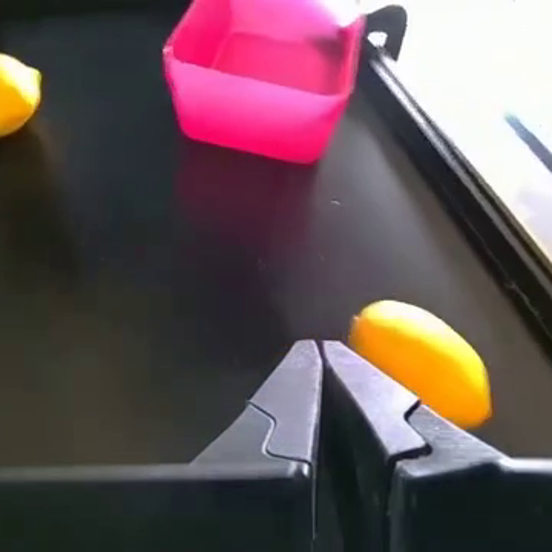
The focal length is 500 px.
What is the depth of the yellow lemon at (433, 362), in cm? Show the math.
Actual span: about 7.9 cm
Endpoints: (364, 310), (490, 405)
Apparent span = sqrt((490 - 364)^2 + (405 - 310)^2) = 158 px
Distance from the camera = focal length * actual span / apparent span = 500 * 7.9 / 158 = 25.0 cm
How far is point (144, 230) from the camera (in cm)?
32.4
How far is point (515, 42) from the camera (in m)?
2.284
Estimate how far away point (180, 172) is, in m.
0.358
